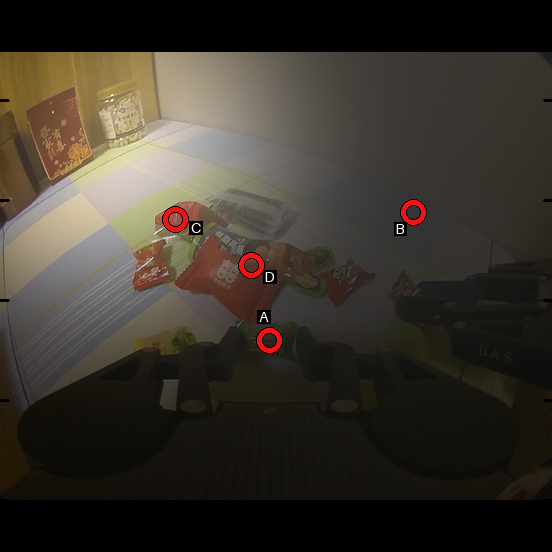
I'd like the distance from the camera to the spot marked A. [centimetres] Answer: 14.9
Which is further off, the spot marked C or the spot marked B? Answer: spot marked B
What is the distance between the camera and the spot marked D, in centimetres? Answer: 17.9
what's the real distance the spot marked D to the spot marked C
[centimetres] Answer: 8.1
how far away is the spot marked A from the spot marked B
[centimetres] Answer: 24.5
